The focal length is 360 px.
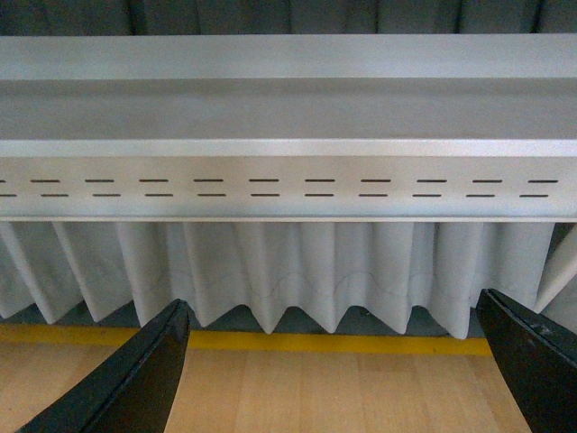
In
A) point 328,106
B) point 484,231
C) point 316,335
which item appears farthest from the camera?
point 316,335

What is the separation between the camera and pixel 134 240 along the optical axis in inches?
27.76

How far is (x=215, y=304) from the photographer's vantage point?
0.751m

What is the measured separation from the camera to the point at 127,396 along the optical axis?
70mm

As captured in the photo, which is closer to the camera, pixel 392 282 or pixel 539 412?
pixel 539 412

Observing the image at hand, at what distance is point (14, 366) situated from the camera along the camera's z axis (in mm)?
758

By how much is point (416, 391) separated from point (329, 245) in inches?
13.42

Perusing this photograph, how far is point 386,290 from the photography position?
0.741 m

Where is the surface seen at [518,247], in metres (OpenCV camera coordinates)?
(0.443, 0.052, 0.686)

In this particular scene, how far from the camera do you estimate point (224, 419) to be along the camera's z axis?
26.15 inches

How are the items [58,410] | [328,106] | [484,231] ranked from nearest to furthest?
[58,410] → [328,106] → [484,231]

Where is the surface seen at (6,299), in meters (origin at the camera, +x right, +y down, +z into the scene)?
(-0.590, 0.163, 0.743)

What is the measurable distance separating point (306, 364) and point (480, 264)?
0.413 metres

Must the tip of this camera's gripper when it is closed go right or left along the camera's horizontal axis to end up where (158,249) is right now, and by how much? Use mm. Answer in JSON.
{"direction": "left", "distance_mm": 280}

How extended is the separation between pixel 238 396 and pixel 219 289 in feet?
0.709

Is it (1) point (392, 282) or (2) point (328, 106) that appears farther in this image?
(1) point (392, 282)

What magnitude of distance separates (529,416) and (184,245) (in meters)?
0.731

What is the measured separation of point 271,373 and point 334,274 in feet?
0.805

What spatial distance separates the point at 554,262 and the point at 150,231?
0.790 meters

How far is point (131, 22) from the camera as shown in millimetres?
569

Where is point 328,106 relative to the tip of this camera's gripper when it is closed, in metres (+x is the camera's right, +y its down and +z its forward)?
(0.043, -0.169, 0.360)

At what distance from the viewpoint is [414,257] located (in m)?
0.748

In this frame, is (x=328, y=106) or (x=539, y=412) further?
(x=328, y=106)

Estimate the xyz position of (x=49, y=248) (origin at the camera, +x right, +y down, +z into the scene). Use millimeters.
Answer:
(-523, 60, 776)

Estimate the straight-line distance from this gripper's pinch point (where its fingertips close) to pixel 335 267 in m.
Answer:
0.662

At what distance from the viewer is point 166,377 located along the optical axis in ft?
0.278

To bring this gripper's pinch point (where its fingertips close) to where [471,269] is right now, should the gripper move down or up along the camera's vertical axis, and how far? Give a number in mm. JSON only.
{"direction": "down", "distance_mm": 70}
